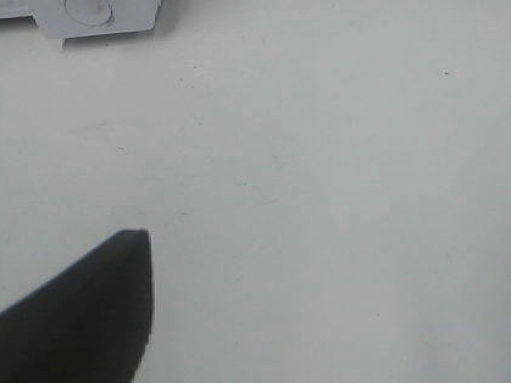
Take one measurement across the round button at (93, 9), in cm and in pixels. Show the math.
Actual span ≈ 3.6 cm
Edges: (65, 9), (111, 9)
Span in pixels = 111 − 65 = 46 px
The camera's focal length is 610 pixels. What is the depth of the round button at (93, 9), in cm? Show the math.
Depth = focal length × actual span / span in pixels = 610 × 3.6 / 46 = 47.7 cm
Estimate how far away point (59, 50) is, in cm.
53.3
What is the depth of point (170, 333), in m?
0.359
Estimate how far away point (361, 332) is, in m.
0.350
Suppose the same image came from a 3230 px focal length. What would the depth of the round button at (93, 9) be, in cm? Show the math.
Depth = focal length × actual span / span in pixels = 3230 × 3.6 / 46 = 252.8 cm
